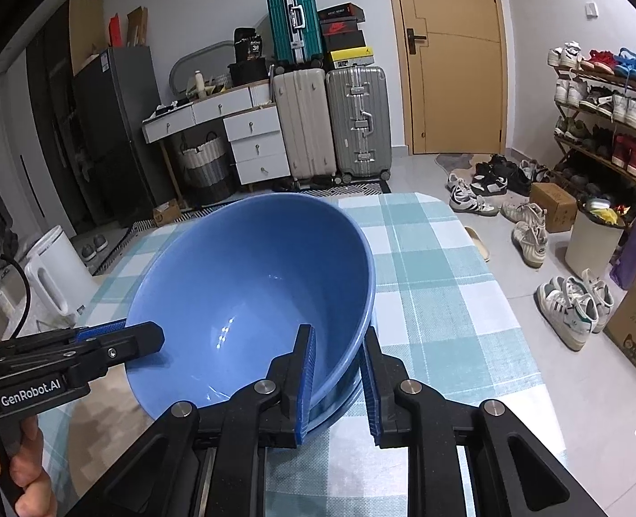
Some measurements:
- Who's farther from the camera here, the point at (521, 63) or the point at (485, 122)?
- Of the point at (521, 63) and the point at (485, 122), the one sitting further away is the point at (485, 122).
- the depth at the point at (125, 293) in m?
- The estimated depth of the point at (125, 293) from the camera is 0.47 meters.
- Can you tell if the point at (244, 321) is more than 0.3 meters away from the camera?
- no
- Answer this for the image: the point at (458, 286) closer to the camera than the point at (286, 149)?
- yes
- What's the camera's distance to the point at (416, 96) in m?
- From the viewpoint of this photo, the point at (416, 96) is 1.97 meters away.
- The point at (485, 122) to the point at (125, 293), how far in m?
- Taking depth into account, the point at (485, 122) and the point at (125, 293) are 2.85 meters apart.
